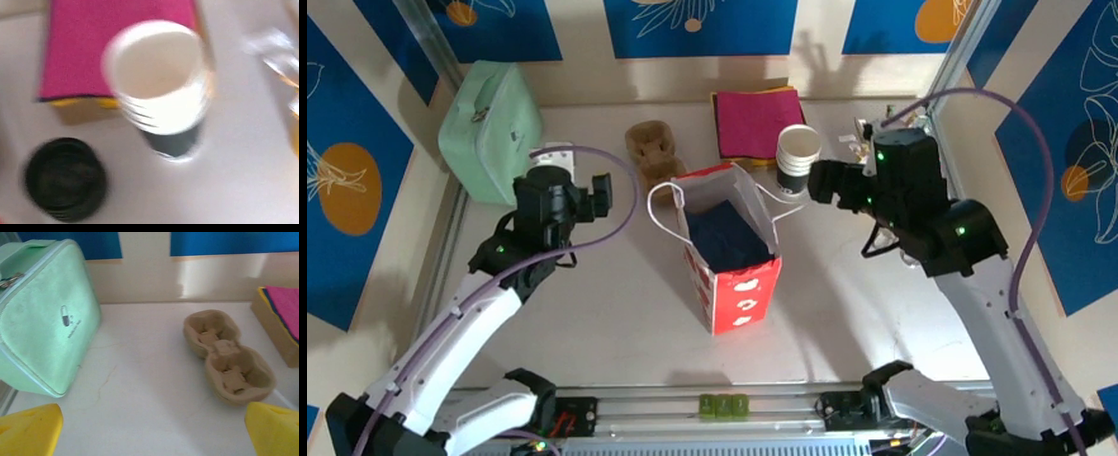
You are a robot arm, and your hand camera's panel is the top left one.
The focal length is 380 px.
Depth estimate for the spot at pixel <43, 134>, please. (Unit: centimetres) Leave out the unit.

51.5

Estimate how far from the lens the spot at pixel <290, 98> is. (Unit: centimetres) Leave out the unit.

47.9

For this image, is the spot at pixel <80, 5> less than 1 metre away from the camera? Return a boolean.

True

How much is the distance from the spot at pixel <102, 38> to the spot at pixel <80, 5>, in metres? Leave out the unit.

0.073

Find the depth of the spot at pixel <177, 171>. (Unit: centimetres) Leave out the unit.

45.3

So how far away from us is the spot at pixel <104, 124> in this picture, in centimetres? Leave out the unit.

50.6

